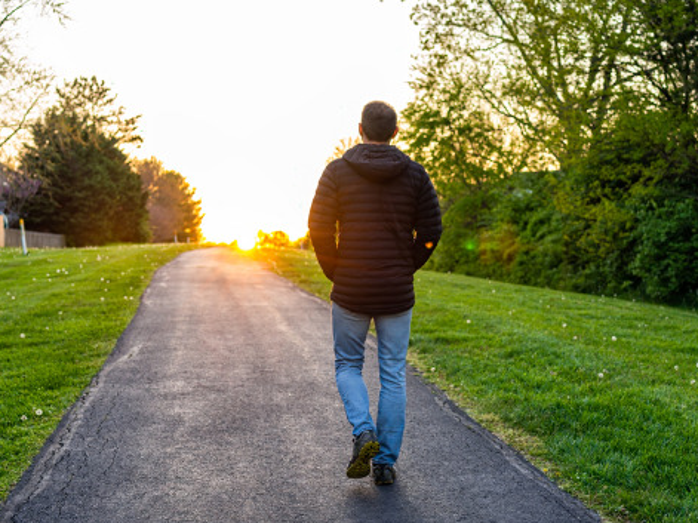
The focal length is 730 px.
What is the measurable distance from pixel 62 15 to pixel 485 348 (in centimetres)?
3110

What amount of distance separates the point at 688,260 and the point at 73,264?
16154 millimetres

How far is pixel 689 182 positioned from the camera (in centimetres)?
1907

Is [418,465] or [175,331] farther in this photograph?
[175,331]

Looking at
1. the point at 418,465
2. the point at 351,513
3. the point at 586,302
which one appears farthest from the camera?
the point at 586,302

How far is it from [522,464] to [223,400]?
2.65 metres

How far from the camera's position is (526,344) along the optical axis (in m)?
8.74

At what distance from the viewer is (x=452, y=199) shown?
101 ft

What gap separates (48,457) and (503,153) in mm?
21565

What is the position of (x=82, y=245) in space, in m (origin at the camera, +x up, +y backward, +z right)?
(1.15, -50.34, -18.77)

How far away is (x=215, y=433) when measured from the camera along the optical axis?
542cm

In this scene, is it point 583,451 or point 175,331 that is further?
point 175,331

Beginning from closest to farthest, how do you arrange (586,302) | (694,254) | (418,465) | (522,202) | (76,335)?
(418,465) < (76,335) < (586,302) < (694,254) < (522,202)

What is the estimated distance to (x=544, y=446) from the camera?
524 centimetres

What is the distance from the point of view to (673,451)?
5.05m

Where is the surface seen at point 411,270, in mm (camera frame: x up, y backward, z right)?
(-53, -4520, 383)

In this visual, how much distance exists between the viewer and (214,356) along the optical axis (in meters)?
8.12

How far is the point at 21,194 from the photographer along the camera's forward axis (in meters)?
49.0

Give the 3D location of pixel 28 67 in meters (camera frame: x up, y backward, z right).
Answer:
(9.34, -34.12, -15.42)

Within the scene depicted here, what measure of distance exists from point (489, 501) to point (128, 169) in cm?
5279

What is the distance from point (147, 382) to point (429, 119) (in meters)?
18.9

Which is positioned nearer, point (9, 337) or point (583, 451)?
point (583, 451)

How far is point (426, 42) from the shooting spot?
23.2 m
